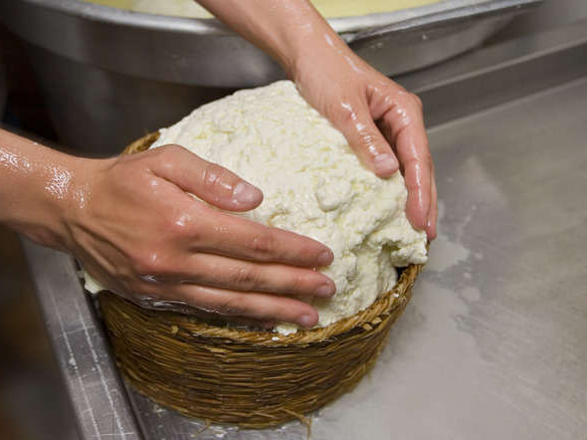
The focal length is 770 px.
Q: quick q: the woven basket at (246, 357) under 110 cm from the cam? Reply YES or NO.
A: YES.
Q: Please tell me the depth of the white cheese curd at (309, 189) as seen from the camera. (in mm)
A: It's about 501 mm away.
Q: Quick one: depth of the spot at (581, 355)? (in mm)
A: I'd estimate 622 mm.
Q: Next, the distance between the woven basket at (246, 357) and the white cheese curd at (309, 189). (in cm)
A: It's about 11.6 cm.
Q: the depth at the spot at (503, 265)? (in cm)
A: Roughly 69.5 cm.
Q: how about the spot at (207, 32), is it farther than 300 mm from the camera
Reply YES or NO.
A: YES.
